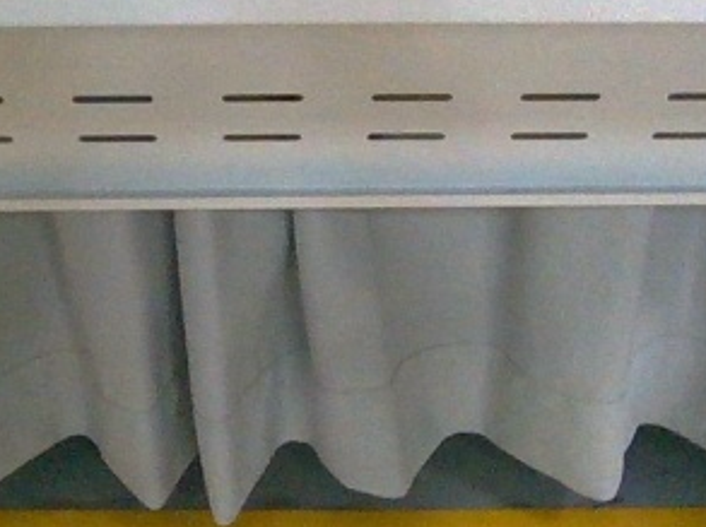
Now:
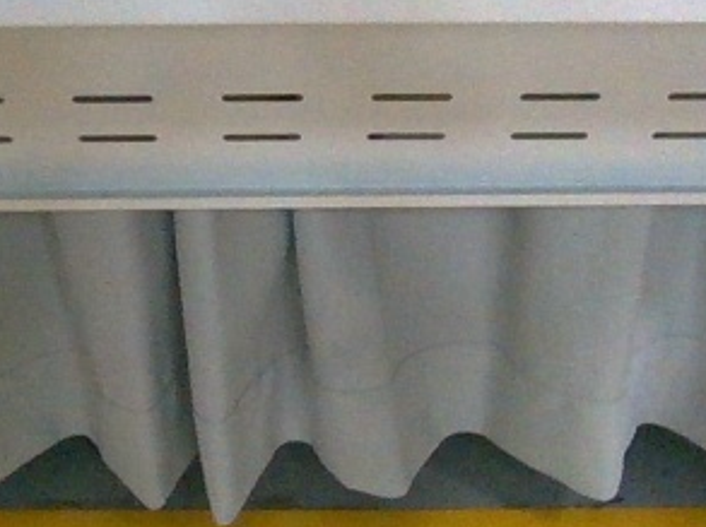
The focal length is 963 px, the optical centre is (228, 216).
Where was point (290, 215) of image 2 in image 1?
[289, 215]
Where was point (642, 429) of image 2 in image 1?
[642, 429]
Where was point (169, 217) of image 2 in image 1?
[169, 217]
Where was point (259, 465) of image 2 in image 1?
[258, 465]
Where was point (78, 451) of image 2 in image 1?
[77, 450]
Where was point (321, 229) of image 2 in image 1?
[321, 230]
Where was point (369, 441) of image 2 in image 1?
[370, 441]
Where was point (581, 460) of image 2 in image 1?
[581, 461]
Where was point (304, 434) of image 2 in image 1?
[304, 434]
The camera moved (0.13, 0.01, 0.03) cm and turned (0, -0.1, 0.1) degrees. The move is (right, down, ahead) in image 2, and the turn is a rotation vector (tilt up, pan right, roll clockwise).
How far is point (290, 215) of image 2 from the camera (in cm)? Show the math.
Match in image 1: (289, 215)
Lens distortion: small
With the camera's turn undone = (289, 215) rotated by (0, 0.1, -0.1) degrees = (291, 215)
Shift in x = 291 - 290 = 1 px, too small to triangulate
Depth by eye ≈ 69.4 cm
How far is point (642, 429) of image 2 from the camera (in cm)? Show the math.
Match in image 1: (642, 429)
Lens distortion: small
With the camera's turn undone = (642, 429) rotated by (0, 0.1, -0.1) degrees = (644, 428)
Shift in x = 644 - 642 = 2 px, too small to triangulate
Depth by eye ≈ 82.4 cm
